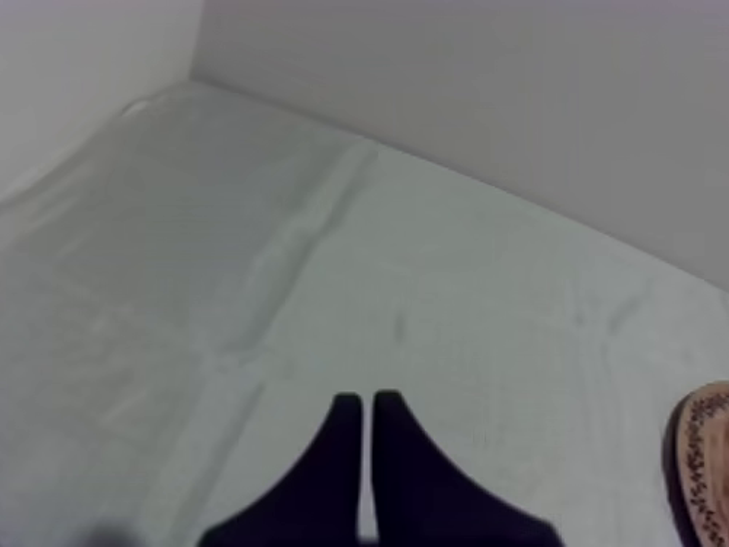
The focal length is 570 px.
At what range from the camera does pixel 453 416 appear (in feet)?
1.157

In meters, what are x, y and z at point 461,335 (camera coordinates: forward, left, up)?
(0.411, -0.072, -0.046)

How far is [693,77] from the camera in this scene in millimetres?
473

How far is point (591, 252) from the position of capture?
55.2cm

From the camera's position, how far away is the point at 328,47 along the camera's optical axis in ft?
1.872

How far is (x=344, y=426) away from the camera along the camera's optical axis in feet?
0.314

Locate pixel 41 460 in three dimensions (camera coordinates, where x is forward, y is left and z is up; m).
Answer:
(0.262, 0.179, -0.103)

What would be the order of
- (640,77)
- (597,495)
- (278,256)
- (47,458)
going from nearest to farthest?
(47,458), (597,495), (278,256), (640,77)

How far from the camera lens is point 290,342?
1.209 feet

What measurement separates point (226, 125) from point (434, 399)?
0.369 m

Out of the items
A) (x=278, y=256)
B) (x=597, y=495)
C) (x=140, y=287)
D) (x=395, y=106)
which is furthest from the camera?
(x=395, y=106)

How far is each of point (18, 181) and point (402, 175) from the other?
37.2 centimetres

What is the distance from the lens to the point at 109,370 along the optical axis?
1.046 ft

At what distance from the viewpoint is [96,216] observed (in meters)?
0.421

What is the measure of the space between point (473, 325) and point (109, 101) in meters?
0.412

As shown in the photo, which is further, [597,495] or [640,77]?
[640,77]

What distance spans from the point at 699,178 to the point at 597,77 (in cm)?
15.9

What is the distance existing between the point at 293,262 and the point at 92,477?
0.224 metres

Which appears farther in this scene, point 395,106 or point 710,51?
point 395,106

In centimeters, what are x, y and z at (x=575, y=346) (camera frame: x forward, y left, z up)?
(43.2, -17.1, -5.9)

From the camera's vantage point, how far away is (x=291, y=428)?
0.317 metres

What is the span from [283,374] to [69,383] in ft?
0.444

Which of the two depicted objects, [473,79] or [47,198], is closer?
[47,198]
